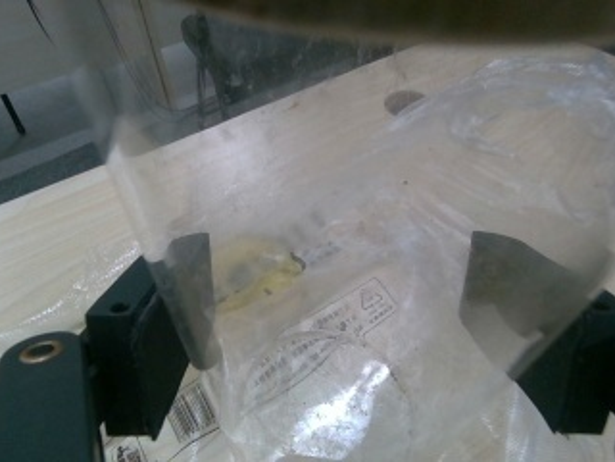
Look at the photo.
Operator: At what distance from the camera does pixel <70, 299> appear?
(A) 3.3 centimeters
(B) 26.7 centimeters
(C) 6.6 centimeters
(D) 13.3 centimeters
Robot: (B) 26.7 centimeters
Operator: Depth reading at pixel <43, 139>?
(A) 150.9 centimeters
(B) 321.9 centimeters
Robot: (A) 150.9 centimeters
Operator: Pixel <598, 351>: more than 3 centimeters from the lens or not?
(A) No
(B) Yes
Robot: (B) Yes
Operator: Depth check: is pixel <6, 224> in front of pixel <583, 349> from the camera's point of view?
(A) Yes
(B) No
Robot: (B) No
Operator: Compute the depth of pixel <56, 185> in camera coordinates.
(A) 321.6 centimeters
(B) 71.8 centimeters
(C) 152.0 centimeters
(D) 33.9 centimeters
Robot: (D) 33.9 centimeters
